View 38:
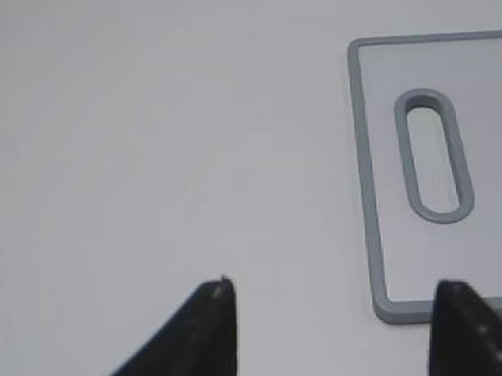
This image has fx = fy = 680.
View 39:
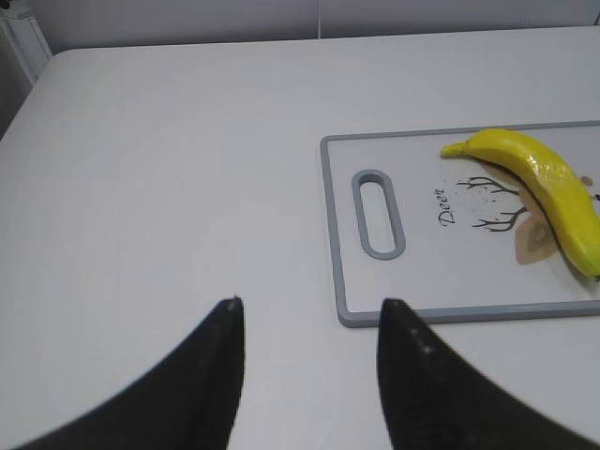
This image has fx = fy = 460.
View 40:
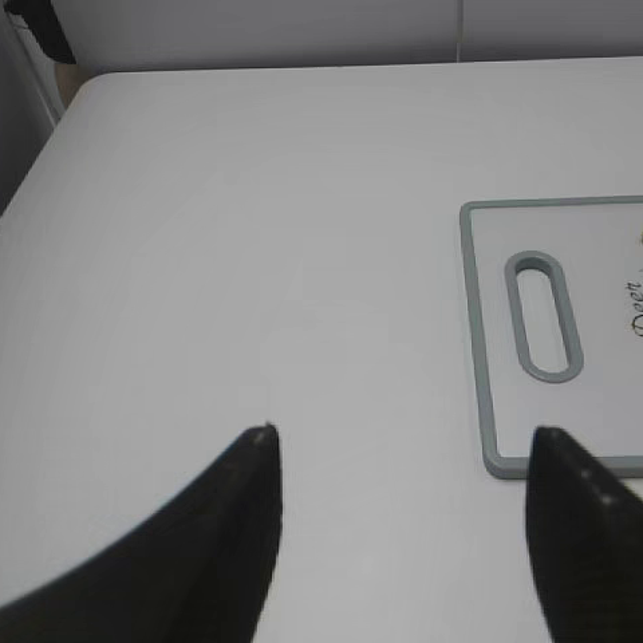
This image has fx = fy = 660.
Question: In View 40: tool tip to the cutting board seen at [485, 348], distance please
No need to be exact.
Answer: 316 mm

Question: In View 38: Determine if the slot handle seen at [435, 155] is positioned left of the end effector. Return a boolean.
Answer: false

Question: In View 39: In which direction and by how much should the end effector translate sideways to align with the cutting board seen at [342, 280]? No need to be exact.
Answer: 31 mm right

